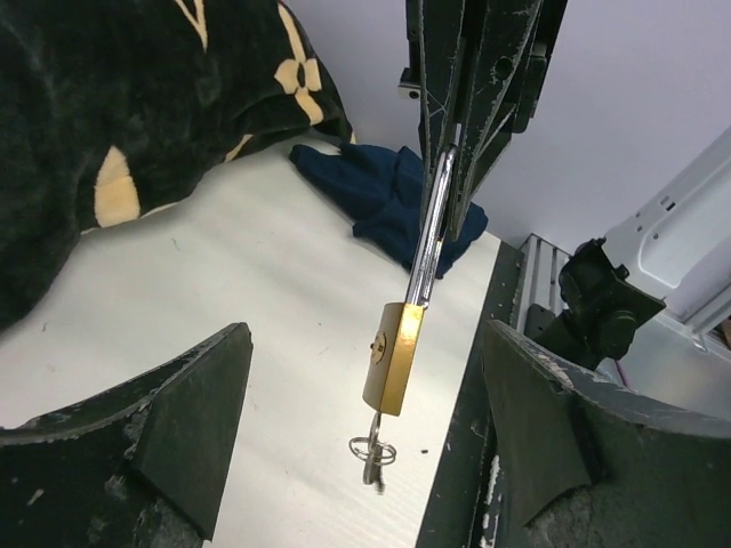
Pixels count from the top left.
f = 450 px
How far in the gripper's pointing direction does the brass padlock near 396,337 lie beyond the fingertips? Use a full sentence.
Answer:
The fingertips would come level with the brass padlock near 396,337 after a forward move of 12 mm.
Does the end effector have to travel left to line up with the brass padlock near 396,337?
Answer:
Nope
